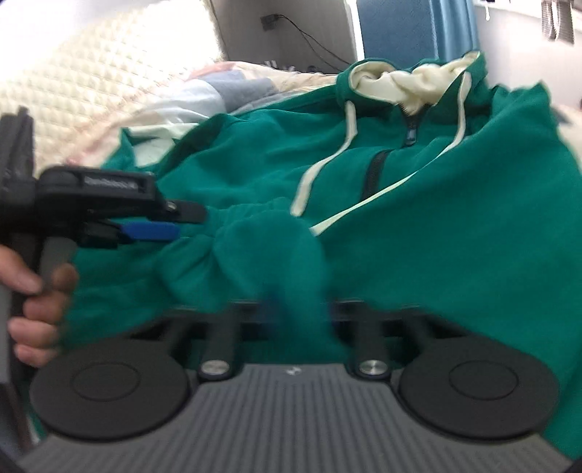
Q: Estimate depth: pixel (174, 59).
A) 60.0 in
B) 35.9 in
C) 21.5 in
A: B)
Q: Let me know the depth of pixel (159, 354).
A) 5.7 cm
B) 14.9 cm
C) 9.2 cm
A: A)
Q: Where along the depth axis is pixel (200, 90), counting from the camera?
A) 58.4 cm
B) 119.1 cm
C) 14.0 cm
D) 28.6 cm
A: A)
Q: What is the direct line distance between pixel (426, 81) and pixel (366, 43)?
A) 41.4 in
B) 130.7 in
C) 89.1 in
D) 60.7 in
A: A)
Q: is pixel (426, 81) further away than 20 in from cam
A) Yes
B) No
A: B)
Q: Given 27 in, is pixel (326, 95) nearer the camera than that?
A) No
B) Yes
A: B)
